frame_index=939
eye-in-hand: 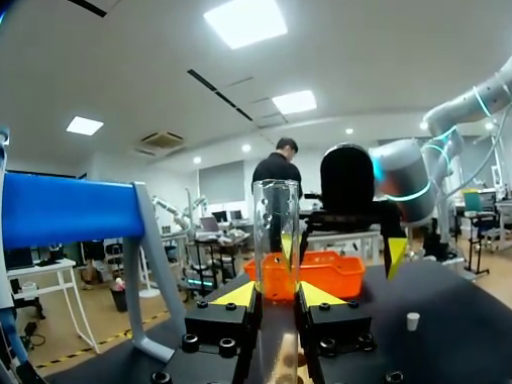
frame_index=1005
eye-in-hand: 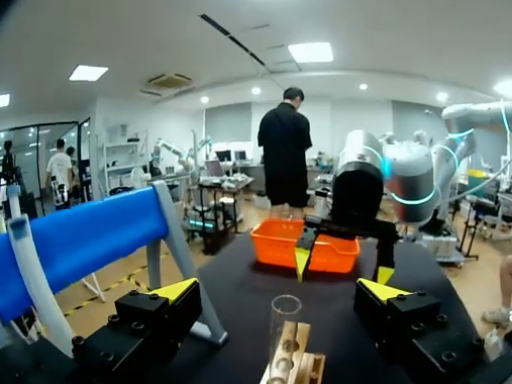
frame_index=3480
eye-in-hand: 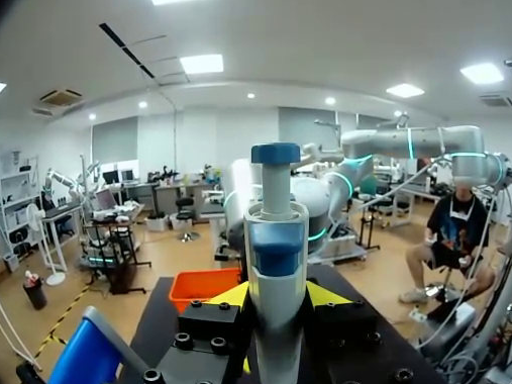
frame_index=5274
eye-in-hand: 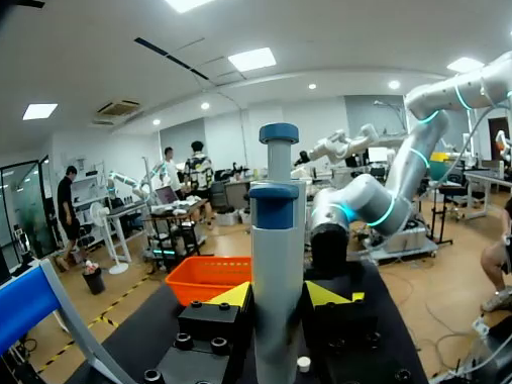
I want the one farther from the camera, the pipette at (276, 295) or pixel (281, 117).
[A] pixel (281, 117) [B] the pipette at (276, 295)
A
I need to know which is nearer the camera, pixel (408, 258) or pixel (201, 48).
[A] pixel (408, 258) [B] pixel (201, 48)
A
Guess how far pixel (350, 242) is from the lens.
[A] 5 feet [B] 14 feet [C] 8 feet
C
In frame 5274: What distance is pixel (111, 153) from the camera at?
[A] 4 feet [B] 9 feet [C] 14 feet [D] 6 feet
C
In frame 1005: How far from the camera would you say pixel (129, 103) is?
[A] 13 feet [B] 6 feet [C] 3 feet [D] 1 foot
A
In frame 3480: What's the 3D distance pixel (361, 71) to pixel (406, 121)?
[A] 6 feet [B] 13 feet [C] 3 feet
A
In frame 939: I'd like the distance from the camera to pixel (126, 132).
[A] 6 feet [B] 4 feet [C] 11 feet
C
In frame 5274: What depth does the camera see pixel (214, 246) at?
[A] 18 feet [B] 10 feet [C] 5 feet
B
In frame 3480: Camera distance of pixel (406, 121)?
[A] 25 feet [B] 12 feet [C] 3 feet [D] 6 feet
B
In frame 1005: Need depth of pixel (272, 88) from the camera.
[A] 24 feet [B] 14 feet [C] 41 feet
B
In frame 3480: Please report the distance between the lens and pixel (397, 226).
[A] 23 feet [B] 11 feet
B
